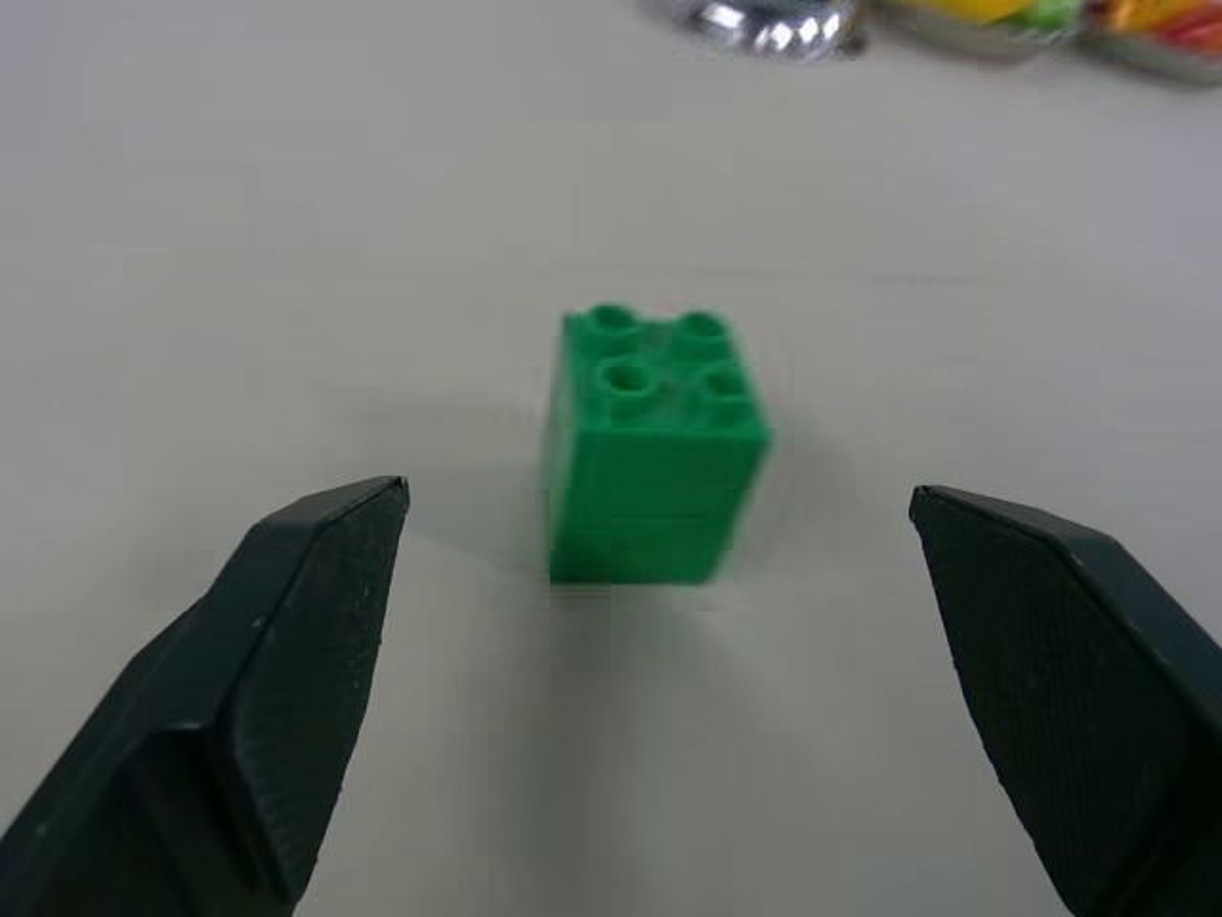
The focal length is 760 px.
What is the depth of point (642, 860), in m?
0.10
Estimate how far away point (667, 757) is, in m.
0.12
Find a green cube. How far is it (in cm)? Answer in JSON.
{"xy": [655, 447], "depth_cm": 12.0}
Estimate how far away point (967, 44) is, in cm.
41.9
